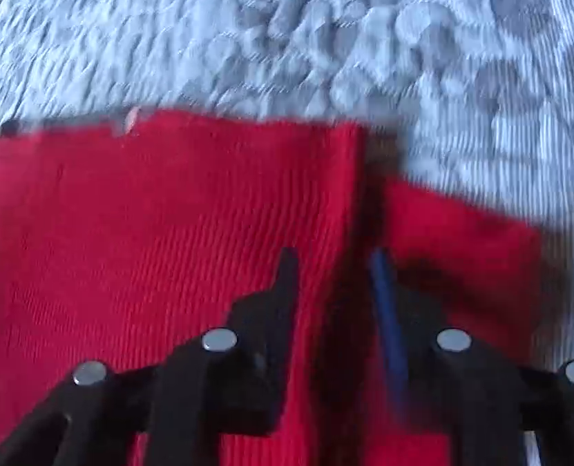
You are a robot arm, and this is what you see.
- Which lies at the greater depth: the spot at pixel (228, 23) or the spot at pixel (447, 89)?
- Of the spot at pixel (228, 23) and the spot at pixel (447, 89), the one with the larger depth is the spot at pixel (228, 23).
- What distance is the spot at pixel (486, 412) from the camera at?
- By my estimate, the spot at pixel (486, 412) is 0.062 metres from the camera.
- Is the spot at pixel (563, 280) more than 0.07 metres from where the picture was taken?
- Yes
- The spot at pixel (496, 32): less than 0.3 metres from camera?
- Yes
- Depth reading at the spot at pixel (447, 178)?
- The estimated depth of the spot at pixel (447, 178) from the camera is 0.145 metres.
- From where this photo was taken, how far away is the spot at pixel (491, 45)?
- Looking through the camera, the spot at pixel (491, 45) is about 0.139 metres away.
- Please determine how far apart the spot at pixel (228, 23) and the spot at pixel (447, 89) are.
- Straight-line distance, the spot at pixel (228, 23) to the spot at pixel (447, 89): 0.128 metres.
